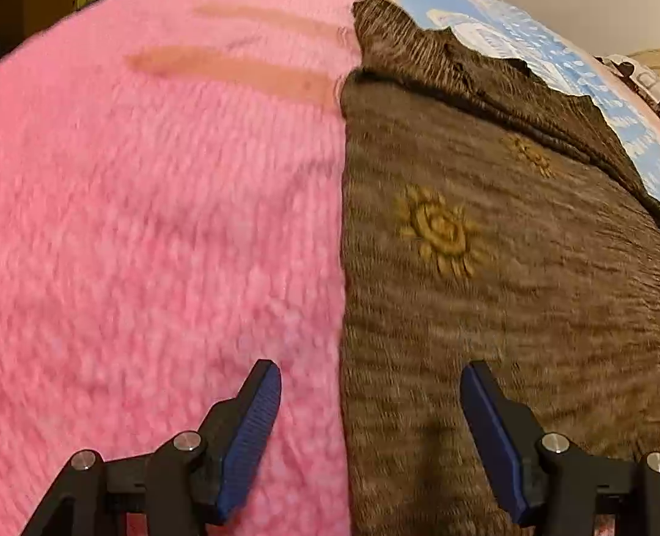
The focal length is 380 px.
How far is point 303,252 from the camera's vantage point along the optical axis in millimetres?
139

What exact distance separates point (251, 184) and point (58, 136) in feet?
0.341

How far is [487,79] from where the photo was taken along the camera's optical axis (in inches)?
11.90

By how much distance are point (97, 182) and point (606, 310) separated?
0.272m

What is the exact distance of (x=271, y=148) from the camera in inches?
6.53

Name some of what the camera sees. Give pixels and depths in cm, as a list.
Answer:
- brown knitted garment [518, 278]: 17.0 cm
- pink blanket [90, 247]: 11.3 cm

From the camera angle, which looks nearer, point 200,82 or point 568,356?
point 568,356

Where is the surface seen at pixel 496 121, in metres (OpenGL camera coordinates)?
(0.131, 0.118, -0.266)

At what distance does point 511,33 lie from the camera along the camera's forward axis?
625 millimetres

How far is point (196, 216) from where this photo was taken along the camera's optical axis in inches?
5.25

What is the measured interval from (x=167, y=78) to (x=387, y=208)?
0.141 meters

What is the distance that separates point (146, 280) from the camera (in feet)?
0.373

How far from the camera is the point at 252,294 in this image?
4.86 inches

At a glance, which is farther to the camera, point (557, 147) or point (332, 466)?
point (557, 147)

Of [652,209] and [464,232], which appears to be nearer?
[464,232]

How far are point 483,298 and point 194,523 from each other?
0.141 metres

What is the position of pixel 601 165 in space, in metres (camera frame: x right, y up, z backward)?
(0.268, 0.105, -0.296)

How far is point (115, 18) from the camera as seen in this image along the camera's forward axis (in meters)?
0.222
